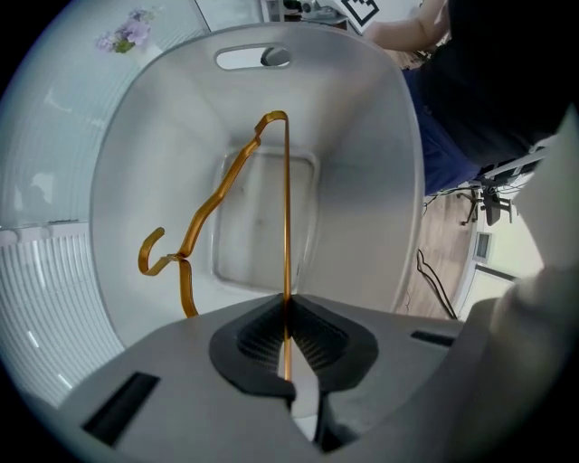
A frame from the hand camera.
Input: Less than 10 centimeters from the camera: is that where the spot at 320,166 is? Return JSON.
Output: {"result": false}
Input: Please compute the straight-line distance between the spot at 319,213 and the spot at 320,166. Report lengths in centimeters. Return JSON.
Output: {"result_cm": 10.7}
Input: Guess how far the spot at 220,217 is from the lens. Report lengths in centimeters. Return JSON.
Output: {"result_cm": 30.8}
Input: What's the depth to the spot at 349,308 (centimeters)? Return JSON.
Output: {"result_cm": 7.5}
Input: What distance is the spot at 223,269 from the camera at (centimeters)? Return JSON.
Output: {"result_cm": 32.2}
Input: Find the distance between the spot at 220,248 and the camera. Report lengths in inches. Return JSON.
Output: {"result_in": 12.4}
